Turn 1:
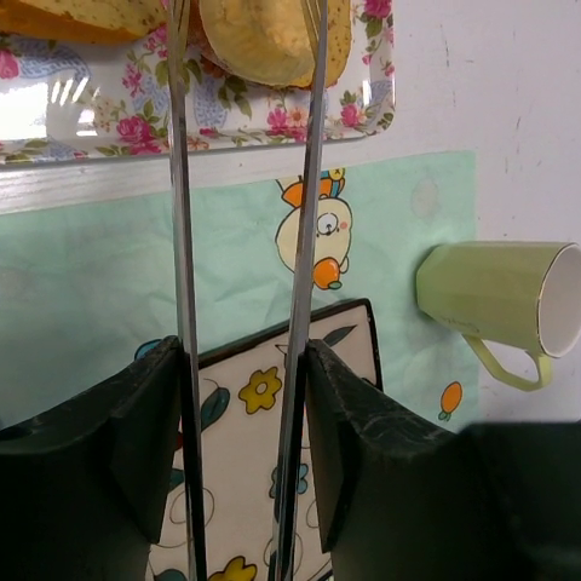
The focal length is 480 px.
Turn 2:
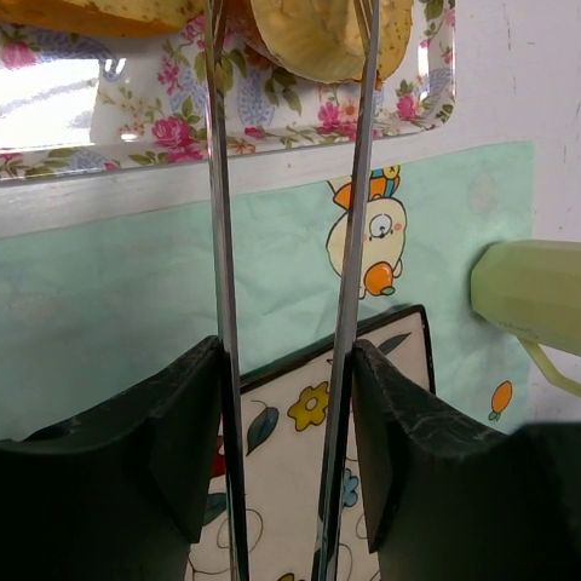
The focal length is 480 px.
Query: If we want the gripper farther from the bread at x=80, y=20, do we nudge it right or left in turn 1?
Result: right
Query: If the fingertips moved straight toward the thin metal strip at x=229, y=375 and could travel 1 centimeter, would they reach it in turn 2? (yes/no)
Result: no
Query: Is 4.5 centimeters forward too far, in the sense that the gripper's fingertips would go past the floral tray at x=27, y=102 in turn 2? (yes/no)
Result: no
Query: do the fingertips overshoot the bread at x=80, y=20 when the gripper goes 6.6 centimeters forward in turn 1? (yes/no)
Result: no
